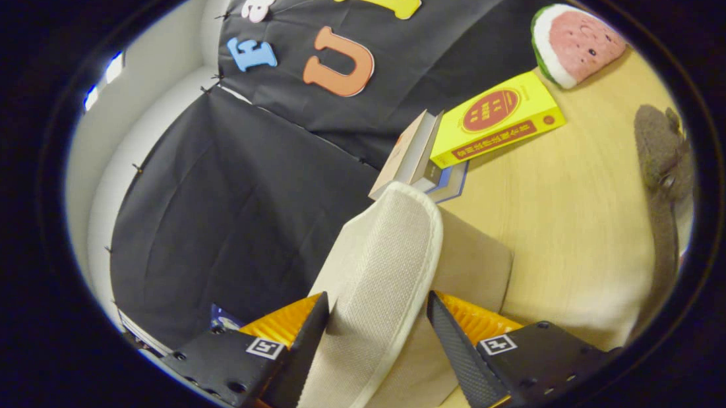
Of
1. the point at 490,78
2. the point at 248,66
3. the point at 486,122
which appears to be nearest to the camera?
the point at 486,122

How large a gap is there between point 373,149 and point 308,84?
18.84 inches

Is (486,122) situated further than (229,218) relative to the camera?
No

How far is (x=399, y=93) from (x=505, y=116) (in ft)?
1.667

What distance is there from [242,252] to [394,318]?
1.005 m

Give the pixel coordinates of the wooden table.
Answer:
(567, 223)

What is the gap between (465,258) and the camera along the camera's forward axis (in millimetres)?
153

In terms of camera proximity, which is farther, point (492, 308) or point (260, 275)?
point (260, 275)

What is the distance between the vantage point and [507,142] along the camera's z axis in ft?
0.905

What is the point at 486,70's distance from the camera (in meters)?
0.423

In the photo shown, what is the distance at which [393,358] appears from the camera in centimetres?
9.3

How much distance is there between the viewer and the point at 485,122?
299mm

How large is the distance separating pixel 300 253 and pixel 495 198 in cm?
88.3

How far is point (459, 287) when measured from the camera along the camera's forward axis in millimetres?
142

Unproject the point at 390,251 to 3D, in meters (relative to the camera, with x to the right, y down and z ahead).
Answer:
(0.016, 0.033, 0.126)

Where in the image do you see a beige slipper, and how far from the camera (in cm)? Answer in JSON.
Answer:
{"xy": [376, 289], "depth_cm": 11.6}

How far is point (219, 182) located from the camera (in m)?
0.921

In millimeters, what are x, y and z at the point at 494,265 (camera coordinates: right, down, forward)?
(123, 69, 166)

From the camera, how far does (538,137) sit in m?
0.235
